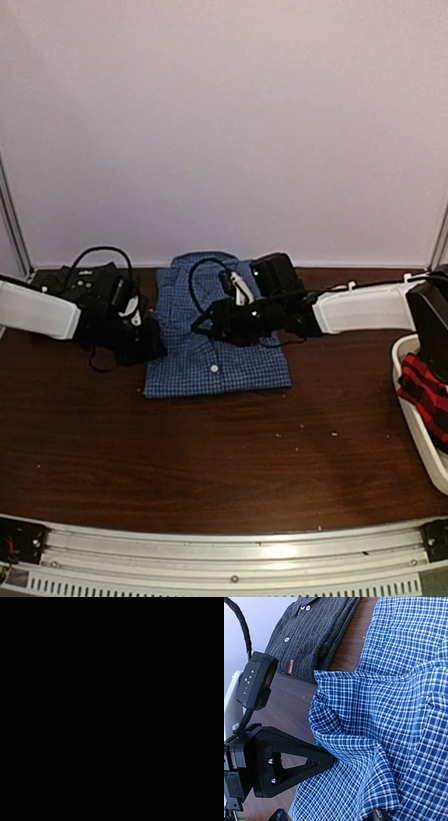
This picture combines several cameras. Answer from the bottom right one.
How far away is the charcoal shirt at (314, 633) from the hand's fingertips? Round it. Spell it out.
twenty-eight centimetres
